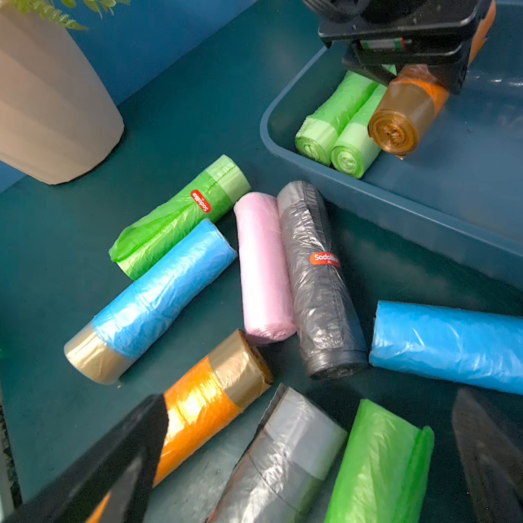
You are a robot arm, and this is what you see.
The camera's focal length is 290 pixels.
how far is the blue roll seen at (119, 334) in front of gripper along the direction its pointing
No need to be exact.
5 inches

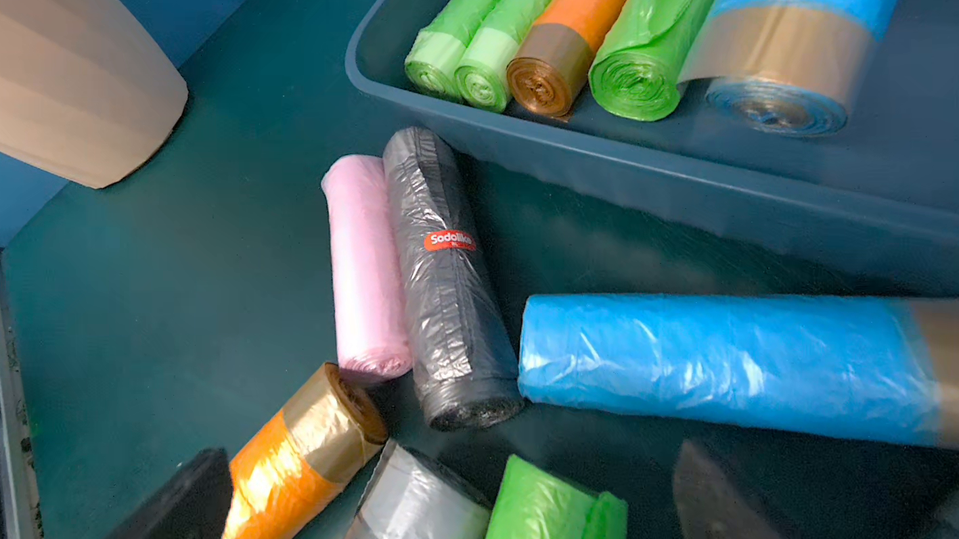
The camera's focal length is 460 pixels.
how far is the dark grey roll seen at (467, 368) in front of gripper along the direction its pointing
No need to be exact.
3 inches

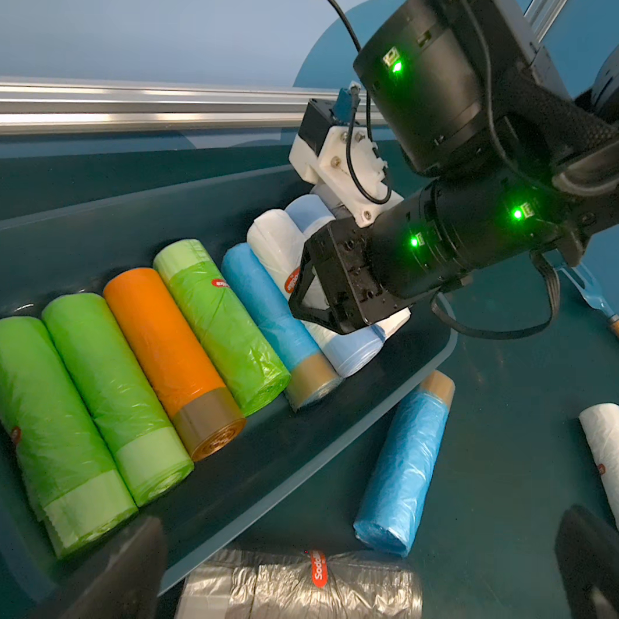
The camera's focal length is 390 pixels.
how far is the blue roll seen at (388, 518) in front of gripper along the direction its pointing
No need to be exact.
5 inches

